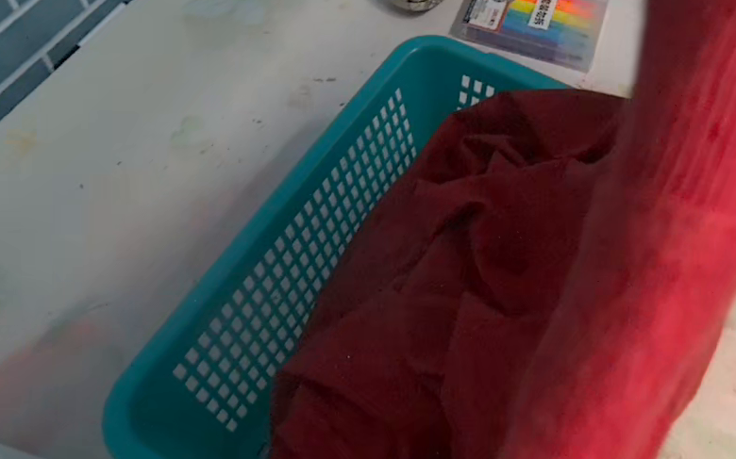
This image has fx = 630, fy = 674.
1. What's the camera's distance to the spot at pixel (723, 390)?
Approximately 42.5 centimeters
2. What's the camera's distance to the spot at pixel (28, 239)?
Approximately 54.2 centimeters
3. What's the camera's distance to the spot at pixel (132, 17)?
Approximately 67.6 centimeters
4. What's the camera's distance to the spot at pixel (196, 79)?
Approximately 62.7 centimeters
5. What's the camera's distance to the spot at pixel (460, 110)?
Approximately 48.9 centimeters
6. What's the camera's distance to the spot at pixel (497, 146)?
Approximately 44.8 centimeters
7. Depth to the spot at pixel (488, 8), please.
Approximately 65.3 centimeters
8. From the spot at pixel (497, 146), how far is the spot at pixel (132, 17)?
Approximately 40.8 centimeters
